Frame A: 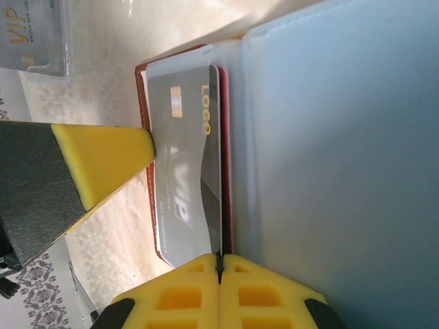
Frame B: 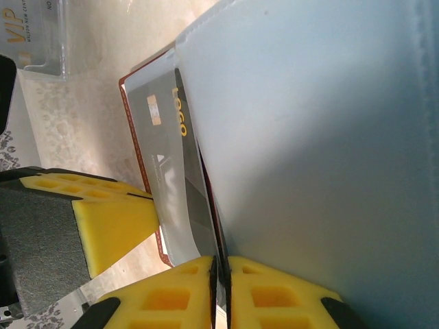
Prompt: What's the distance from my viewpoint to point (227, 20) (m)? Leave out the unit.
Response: 0.067

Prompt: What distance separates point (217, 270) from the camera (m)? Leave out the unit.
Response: 0.097

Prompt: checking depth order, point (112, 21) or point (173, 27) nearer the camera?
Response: point (173, 27)

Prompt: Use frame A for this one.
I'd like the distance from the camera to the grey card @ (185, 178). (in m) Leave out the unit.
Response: 0.103

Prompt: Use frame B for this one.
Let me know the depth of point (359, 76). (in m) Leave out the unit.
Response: 0.049

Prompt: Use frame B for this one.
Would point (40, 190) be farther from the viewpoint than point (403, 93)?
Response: Yes

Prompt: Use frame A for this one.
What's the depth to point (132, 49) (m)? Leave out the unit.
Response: 0.135

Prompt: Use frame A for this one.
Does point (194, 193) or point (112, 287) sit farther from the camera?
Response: point (112, 287)

